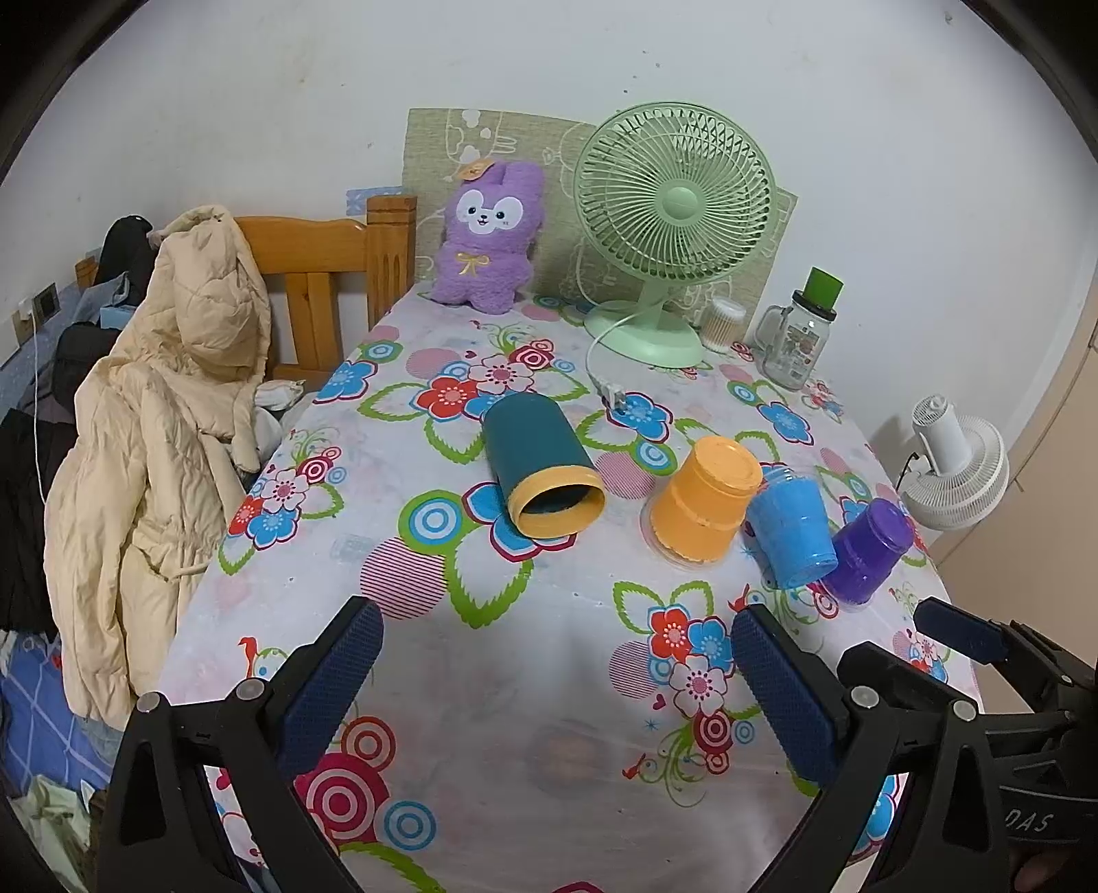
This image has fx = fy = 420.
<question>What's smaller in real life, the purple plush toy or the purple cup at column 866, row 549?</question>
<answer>the purple cup</answer>
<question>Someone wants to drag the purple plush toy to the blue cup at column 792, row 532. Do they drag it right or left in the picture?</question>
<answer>right</answer>
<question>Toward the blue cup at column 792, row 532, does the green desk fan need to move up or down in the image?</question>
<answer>down</answer>
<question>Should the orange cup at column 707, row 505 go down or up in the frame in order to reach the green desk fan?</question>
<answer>up</answer>
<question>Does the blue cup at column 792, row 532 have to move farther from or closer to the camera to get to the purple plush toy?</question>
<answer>farther</answer>
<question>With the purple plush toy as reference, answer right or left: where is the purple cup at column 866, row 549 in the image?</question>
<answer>right</answer>
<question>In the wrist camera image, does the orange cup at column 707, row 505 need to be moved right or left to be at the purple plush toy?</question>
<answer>left</answer>
